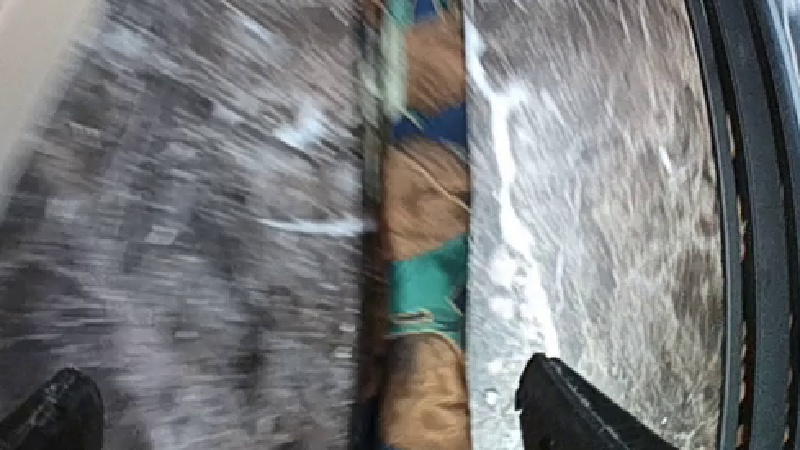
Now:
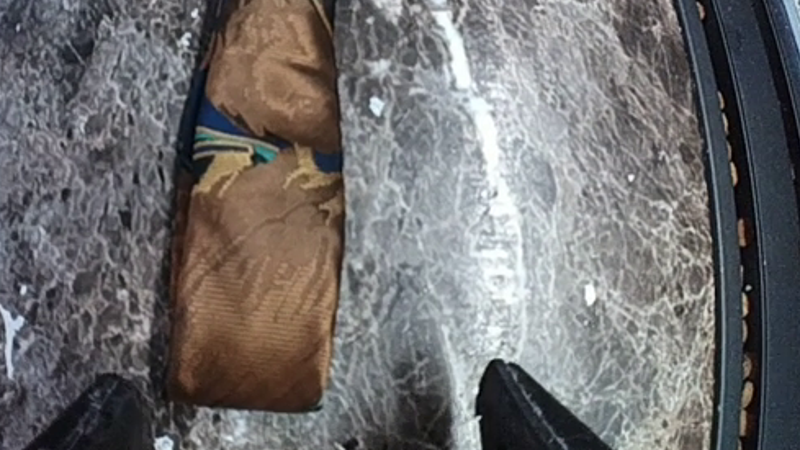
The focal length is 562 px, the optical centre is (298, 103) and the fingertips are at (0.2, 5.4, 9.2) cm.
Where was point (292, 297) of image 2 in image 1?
out of view
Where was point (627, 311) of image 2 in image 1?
out of view
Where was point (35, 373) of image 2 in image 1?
out of view
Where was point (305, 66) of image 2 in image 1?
[449, 404]
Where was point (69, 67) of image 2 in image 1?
[242, 377]
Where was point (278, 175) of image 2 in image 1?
out of view
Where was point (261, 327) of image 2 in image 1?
out of view
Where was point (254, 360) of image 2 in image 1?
out of view
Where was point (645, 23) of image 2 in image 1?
[696, 285]
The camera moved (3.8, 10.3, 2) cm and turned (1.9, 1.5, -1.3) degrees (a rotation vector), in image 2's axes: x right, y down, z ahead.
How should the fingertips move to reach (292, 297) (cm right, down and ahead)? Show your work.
In image 1: out of view, so can't triangulate
Depth by eye ≈ 10.1 cm
Right of the camera = (x - centre x) × depth / focal length = (292 - 298) × 10.1 / 562 = -0.1 cm
Down from the camera = (y - centre y) × depth / focal length = (297 - 103) × 10.1 / 562 = 3.5 cm
From the fingertips = (right, down, depth) - fingertips = (-0.1, 3.5, 10.1) - (0.2, 5.4, 9.2) = (-0.3, -1.9, 0.9) cm
Between the fingers? no
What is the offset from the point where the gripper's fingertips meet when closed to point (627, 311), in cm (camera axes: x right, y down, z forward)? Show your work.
In image 1: out of view, so can't triangulate
Depth by eye ≈ 11.6 cm
Right of the camera ≈ 8.1 cm
Down from the camera ≈ 5.1 cm
From the fingertips = (right, down, depth) - fingertips = (8.1, 5.1, 11.6) - (0.2, 5.4, 9.2) = (7.9, -0.3, 2.4) cm
Between the fingers? no
